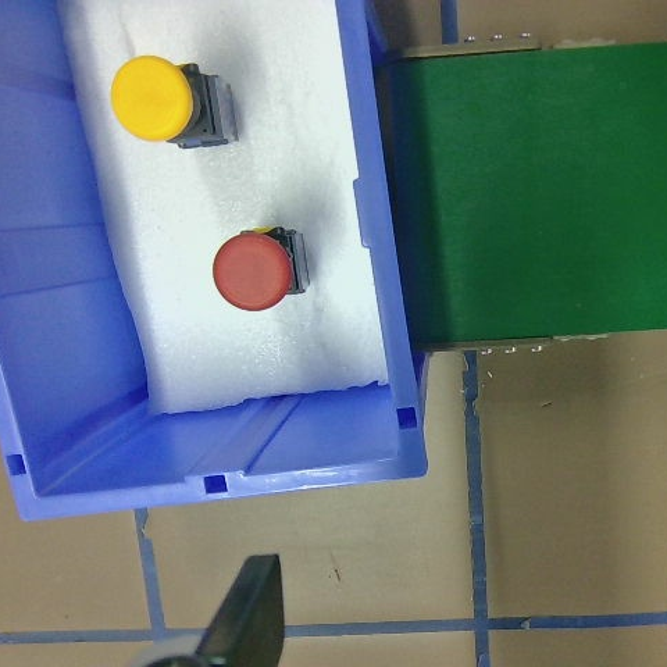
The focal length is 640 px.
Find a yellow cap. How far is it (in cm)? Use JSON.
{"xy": [152, 100], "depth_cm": 29.9}
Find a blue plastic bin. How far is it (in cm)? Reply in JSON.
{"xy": [84, 445], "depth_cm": 34.7}
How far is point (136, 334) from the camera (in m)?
0.409
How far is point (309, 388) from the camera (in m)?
0.402
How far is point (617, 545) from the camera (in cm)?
45.2
